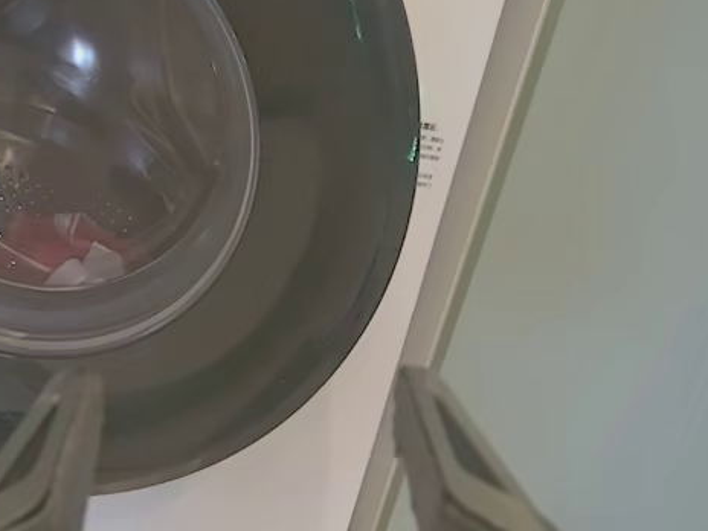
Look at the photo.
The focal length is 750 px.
Say the depth of the surface at 481,209.
=> 592 mm
Depth estimate for the surface at 26,391, please.
=> 531 mm
How far into the scene is the surface at 572,37, counting from the camera?
=> 551 mm
What distance is the surface at 434,206 from the camera at?
=> 572 mm
I need to know: is the surface at 508,138 nearer the camera than the surface at 507,368 is?
=> Yes
how far apart the surface at 608,278 and the surface at 481,209
=> 136 mm
depth from camera for the surface at 608,278
=> 647 mm
